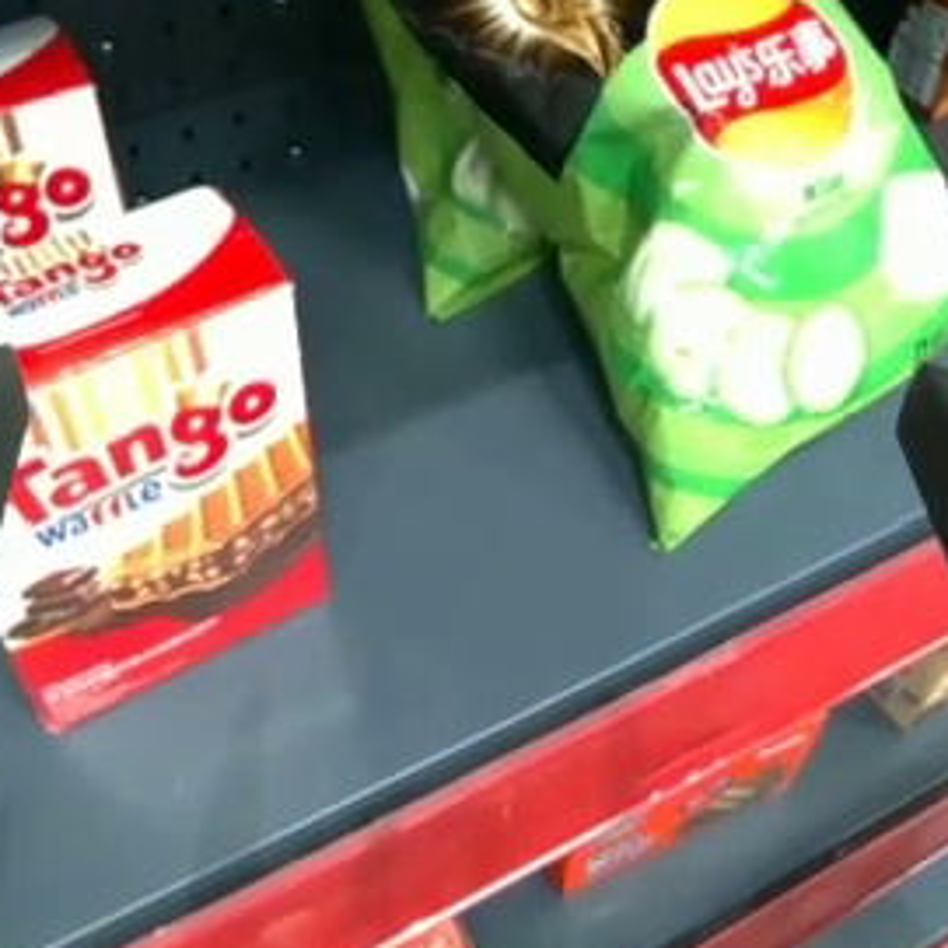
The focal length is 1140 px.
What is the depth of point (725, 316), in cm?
36.1
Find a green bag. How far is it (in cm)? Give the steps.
Position in the image: (701, 141)
Endpoints: (558, 244), (891, 82)
Apparent span = sqrt((891 - 558)^2 + (244 - 82)^2) = 370 px
Physical span ≈ 12.2 cm
Distance = focal length * physical span / apparent span = 1140 * 12.2 / 370 = 37.6 cm
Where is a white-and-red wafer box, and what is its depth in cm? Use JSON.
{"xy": [159, 554], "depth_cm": 31.4}
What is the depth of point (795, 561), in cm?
38.7
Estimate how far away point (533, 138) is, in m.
0.374
